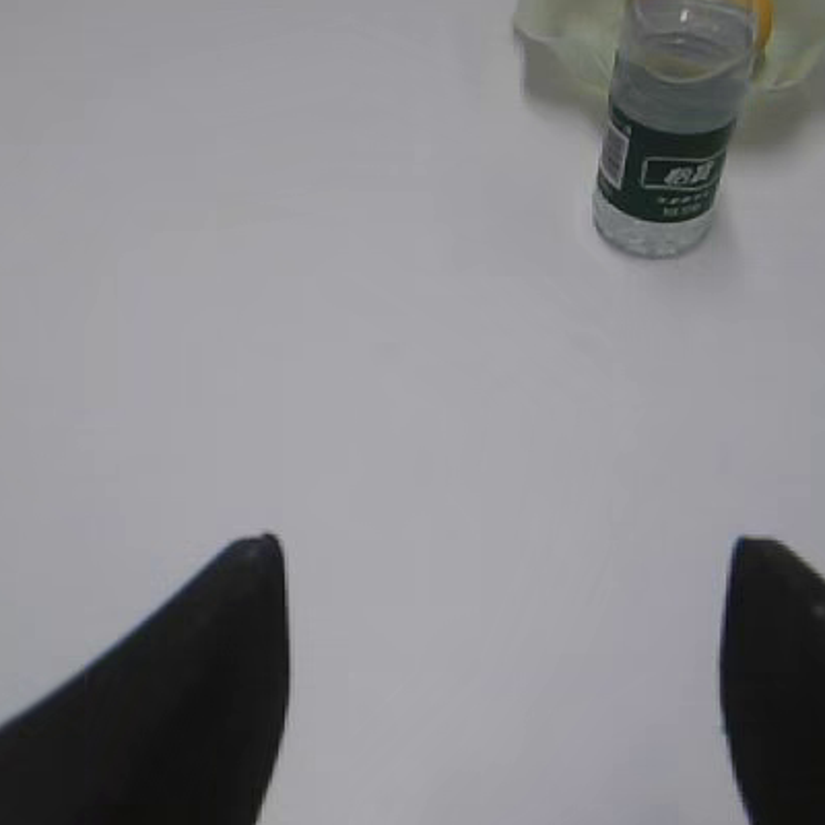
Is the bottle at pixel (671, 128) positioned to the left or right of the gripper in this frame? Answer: right
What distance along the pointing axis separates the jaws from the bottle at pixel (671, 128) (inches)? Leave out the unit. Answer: 13.6
